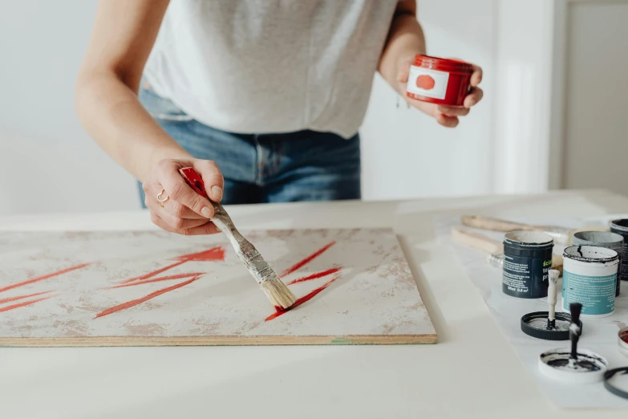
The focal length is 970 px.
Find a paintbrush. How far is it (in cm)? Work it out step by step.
Position in the image: (516, 226)
Endpoints: (462, 220), (606, 229)
Size in the image = √((606 − 462)² + (229 − 220)²) = 144 px
True size ≈ 19.1 cm
Distance = focal length × true size ÷ size in the image = 970 × 19.1 ÷ 144 = 128.7 cm
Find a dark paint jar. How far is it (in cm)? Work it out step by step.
Position in the image: (526, 264)
Endpoints: (523, 298), (529, 231)
Size in the image = √((529 − 523)² + (298 − 231)²) = 67 px
True size ≈ 7.2 cm
Distance = focal length × true size ÷ size in the image = 970 × 7.2 ÷ 67 = 104.2 cm
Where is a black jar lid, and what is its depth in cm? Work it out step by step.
Position in the image: (544, 331)
Endpoints: (521, 323), (581, 329)
Size in the image = √((581 − 521)² + (329 − 323)²) = 60 px
True size ≈ 6.0 cm
Distance = focal length × true size ÷ size in the image = 970 × 6.0 ÷ 60 = 97.0 cm
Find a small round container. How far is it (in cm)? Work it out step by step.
Position in the image: (589, 279)
Endpoints: (586, 246), (593, 318)
Size in the image = √((593 − 586)² + (318 − 246)²) = 72 px
True size ≈ 7.5 cm
Distance = focal length × true size ÷ size in the image = 970 × 7.5 ÷ 72 = 101.0 cm
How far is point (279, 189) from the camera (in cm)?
151.5
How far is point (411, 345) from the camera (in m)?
0.97
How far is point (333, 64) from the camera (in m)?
1.40
